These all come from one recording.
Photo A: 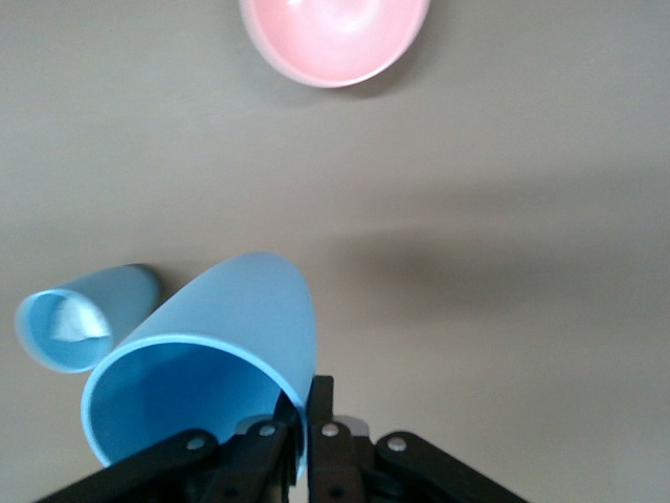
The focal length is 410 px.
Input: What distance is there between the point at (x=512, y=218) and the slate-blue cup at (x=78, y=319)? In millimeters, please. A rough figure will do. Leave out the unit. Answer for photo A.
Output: 419
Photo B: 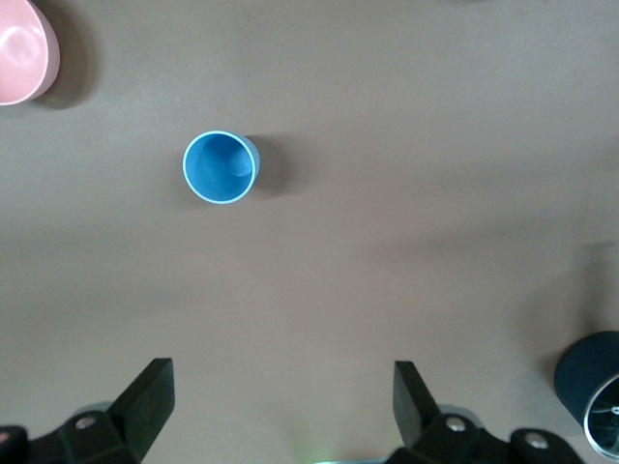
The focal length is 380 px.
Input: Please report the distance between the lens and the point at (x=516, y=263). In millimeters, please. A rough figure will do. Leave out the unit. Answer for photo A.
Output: 390
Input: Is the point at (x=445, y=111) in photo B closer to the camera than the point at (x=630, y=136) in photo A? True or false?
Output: False.
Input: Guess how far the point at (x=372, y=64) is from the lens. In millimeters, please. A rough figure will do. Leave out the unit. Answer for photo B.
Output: 465
